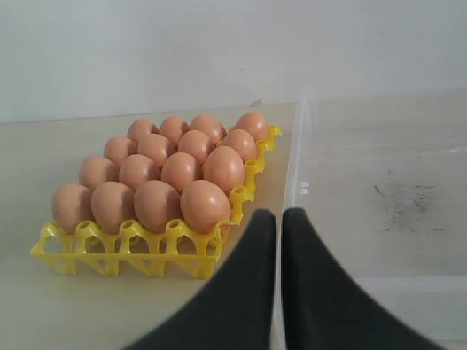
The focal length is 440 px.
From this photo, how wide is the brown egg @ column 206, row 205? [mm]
42mm

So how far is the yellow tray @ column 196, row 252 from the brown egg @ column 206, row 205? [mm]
53mm

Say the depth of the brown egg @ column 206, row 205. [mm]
399mm

